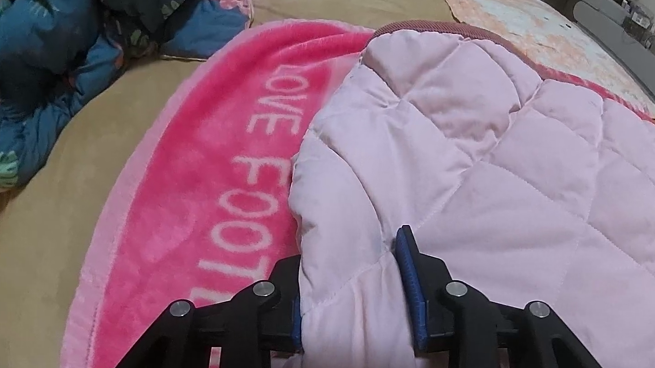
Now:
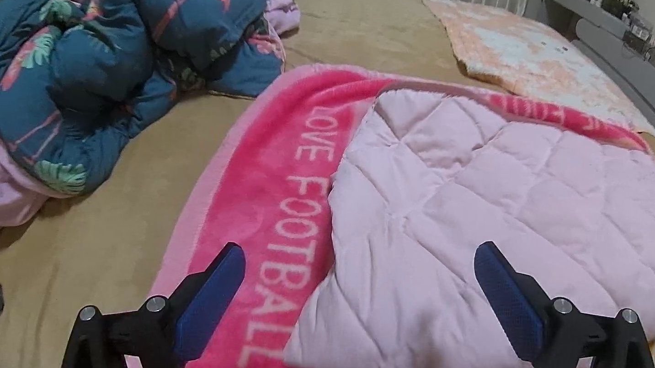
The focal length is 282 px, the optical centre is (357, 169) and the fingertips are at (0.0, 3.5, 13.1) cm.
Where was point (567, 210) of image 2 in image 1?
[646, 207]
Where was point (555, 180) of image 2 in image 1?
[623, 160]
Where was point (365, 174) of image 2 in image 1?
[344, 157]
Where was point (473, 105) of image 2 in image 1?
[502, 51]
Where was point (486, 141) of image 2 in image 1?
[523, 101]
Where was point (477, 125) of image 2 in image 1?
[511, 78]
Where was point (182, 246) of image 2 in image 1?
[100, 256]
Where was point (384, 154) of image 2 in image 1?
[375, 121]
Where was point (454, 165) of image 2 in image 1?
[486, 133]
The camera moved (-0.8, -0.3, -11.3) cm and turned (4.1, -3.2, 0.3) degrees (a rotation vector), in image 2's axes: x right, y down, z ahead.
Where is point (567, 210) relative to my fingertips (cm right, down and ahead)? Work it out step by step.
Same point in image 1: (646, 207)
Lens distortion: too large to triangulate
Depth by eye ~ 19.0 cm
Right of the camera ~ 17.9 cm
Down from the camera ~ 3.6 cm
From the fingertips = (right, down, depth) - fingertips = (17.9, 3.6, 19.0) - (0.0, 3.5, 13.1) = (17.9, 0.1, 5.9) cm
Between the fingers? no
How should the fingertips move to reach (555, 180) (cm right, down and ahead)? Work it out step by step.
Same point in image 1: (623, 160)
Lens distortion: too large to triangulate
Depth by eye ~ 21.7 cm
Right of the camera ~ 18.6 cm
Down from the camera ~ 1.0 cm
From the fingertips = (right, down, depth) - fingertips = (18.6, 1.0, 21.7) - (0.0, 3.5, 13.1) = (18.6, -2.5, 8.6) cm
Between the fingers? no
